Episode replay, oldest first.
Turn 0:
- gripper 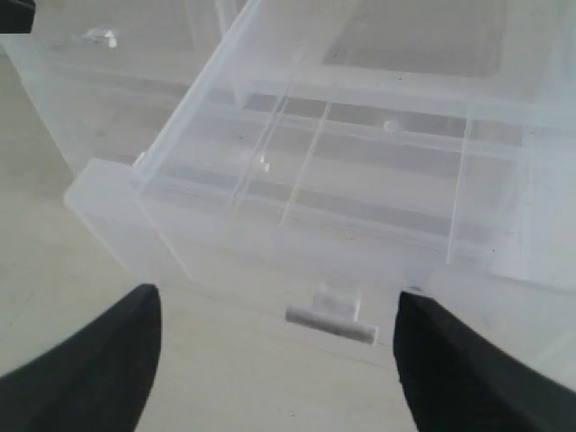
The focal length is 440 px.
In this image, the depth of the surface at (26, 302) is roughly 362 mm.
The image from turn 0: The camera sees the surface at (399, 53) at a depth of 224 mm.
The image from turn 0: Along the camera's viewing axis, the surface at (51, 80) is 315 mm out.
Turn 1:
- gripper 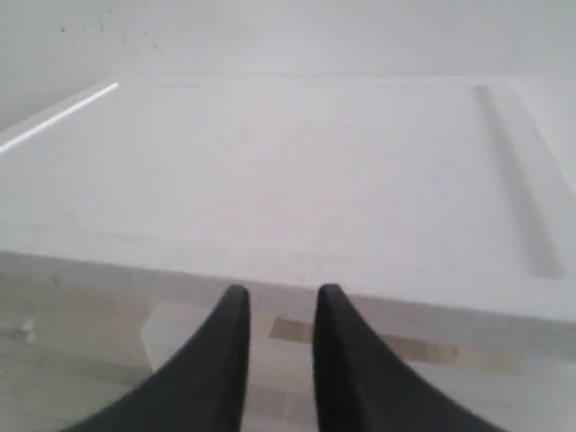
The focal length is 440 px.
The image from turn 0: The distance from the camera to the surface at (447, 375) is 90 mm.
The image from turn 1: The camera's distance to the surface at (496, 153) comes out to 241 mm.
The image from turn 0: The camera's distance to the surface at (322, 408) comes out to 279 mm.
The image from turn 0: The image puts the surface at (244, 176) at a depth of 307 mm.
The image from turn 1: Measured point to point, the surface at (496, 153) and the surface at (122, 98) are 300 mm apart.
